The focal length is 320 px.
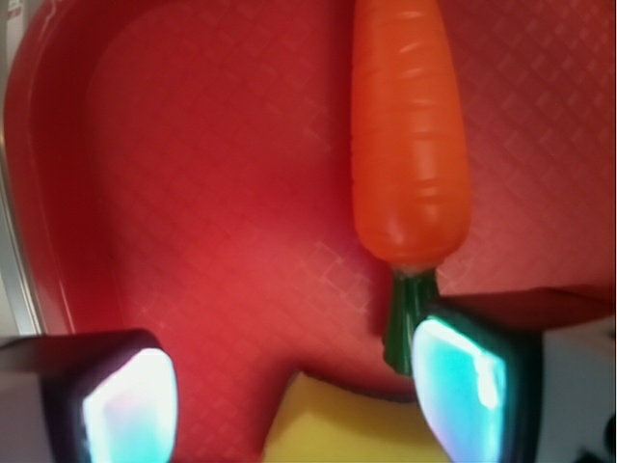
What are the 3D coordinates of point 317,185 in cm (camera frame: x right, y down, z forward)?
(0.8, -1.6, 10.1)

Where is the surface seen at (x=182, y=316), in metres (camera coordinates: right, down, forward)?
(-0.039, 0.028, 0.111)

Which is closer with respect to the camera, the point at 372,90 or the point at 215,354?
the point at 372,90

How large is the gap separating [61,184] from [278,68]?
0.075 meters

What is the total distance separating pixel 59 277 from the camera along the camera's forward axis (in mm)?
92

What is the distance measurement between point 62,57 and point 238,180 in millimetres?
63

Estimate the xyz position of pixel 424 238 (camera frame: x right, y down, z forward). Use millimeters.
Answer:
(34, 1, 82)

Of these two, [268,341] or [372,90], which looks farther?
[268,341]

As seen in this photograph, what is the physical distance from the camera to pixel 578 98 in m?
0.094

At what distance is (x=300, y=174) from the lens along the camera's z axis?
101 mm

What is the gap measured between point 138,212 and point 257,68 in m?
0.060

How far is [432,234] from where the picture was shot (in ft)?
0.269

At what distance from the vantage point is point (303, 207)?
102 millimetres

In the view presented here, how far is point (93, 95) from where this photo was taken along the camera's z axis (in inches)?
3.83

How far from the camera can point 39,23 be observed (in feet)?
0.255

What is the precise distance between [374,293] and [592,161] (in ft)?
0.284

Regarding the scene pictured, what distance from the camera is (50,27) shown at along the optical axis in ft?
0.261

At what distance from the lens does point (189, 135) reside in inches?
3.94

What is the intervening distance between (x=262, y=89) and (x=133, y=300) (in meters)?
0.084

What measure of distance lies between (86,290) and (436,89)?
0.390 feet
